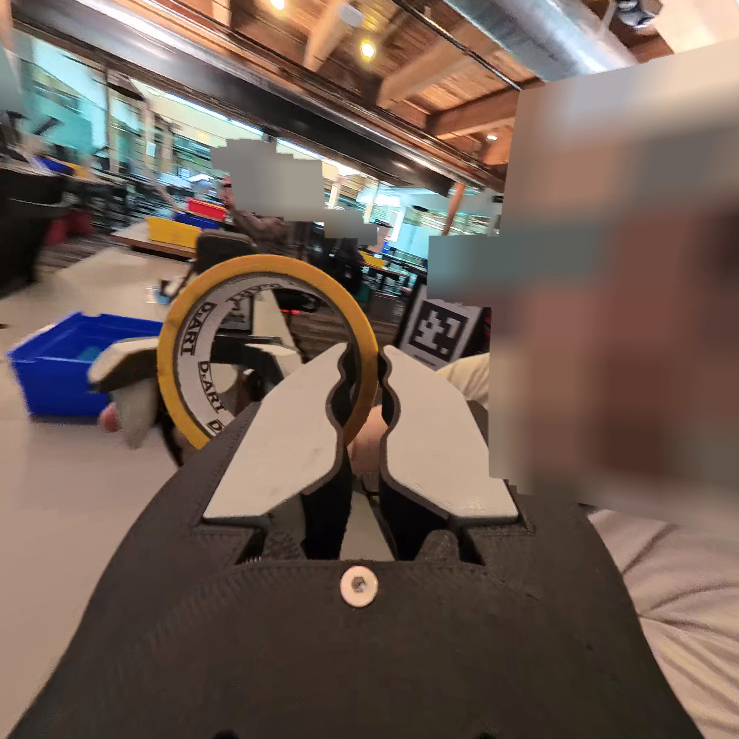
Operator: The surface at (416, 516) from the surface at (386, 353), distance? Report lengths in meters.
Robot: 0.063 meters
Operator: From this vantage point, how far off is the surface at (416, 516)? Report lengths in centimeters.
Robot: Depth: 6.9 centimeters.
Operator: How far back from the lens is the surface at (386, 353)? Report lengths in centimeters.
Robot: About 11.9 centimeters from the camera.
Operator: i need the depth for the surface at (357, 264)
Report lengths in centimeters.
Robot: Somewhere near 478.8 centimeters.
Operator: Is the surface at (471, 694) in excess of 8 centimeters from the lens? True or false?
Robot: false
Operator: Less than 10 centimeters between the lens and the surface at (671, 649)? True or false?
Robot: false
